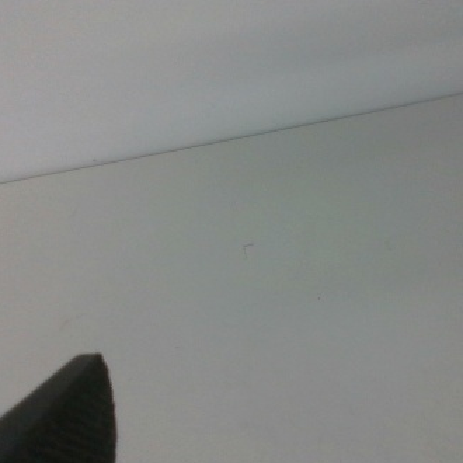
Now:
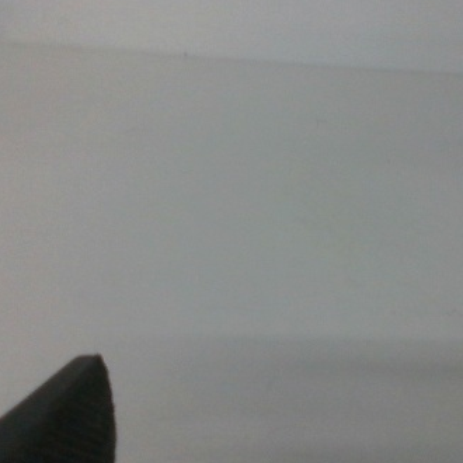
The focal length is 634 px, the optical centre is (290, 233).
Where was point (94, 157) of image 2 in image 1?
hidden
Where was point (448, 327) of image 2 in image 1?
out of view
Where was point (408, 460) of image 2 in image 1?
out of view
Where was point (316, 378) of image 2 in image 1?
out of view
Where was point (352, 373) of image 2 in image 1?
out of view
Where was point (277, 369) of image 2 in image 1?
out of view
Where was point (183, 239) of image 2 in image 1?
out of view
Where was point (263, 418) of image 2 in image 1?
out of view
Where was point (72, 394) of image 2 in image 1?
on the gripper
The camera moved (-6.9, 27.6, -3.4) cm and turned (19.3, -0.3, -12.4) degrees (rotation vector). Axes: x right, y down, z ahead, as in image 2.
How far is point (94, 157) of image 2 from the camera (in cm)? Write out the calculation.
In image 1: hidden, so can't triangulate
Depth by eye ≈ 43.3 cm
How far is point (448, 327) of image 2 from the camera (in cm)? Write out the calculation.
In image 1: out of view, so can't triangulate
Depth by eye ≈ 31.8 cm
